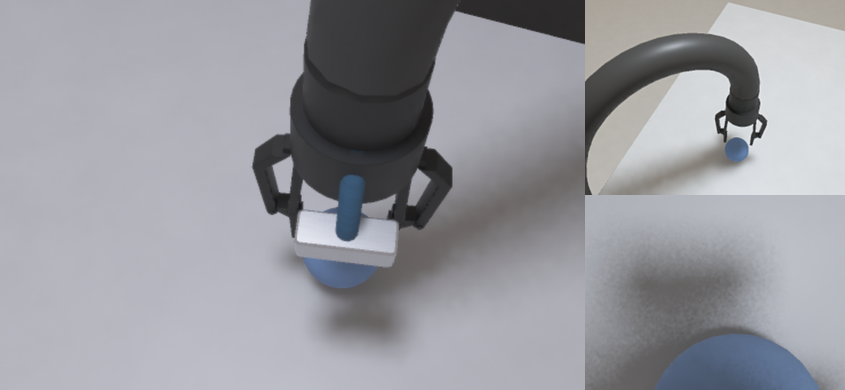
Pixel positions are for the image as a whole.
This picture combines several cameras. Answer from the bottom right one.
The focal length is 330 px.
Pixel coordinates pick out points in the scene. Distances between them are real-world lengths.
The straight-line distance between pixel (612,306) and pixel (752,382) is 3.4 in.
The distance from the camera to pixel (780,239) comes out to 5.9 in.
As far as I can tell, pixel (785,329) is 6.0 in from the camera.
